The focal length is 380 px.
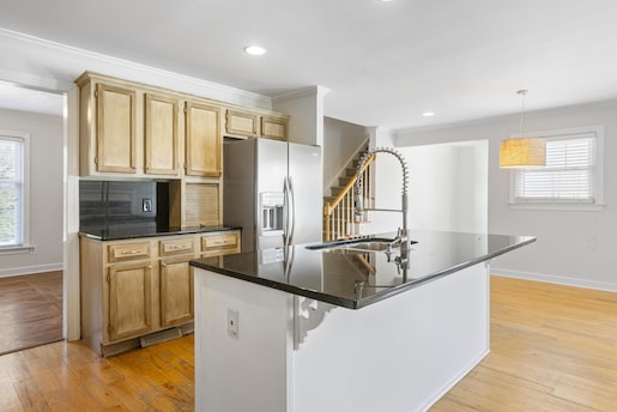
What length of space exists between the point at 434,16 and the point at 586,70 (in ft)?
6.91

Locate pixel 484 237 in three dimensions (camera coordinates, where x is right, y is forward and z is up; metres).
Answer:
(1.22, 2.66, -0.22)

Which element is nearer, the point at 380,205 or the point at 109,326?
the point at 109,326

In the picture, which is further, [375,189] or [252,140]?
[375,189]

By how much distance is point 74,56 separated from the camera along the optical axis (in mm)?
2983

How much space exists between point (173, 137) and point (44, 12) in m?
1.27

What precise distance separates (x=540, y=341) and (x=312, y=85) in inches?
125

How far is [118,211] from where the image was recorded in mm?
3641

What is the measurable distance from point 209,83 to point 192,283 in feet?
6.74

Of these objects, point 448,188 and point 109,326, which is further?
point 448,188

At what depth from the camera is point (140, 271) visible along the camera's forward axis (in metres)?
2.95

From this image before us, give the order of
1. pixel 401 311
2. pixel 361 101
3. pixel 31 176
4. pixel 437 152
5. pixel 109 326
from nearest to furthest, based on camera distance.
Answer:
1. pixel 401 311
2. pixel 109 326
3. pixel 361 101
4. pixel 31 176
5. pixel 437 152

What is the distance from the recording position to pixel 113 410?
211 centimetres

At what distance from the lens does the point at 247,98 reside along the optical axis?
14.2 ft

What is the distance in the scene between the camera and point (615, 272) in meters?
4.85

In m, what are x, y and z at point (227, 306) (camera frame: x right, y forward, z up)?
(-0.35, 1.59, -0.42)

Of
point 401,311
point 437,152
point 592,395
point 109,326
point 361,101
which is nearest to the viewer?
point 401,311

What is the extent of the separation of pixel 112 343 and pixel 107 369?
0.23 m

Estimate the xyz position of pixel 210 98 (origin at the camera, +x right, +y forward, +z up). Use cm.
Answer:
(-98, 371, 107)

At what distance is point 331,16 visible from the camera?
8.07 ft

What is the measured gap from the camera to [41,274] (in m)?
5.51

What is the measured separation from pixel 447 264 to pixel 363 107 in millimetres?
3701

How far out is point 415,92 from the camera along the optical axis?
14.2 ft
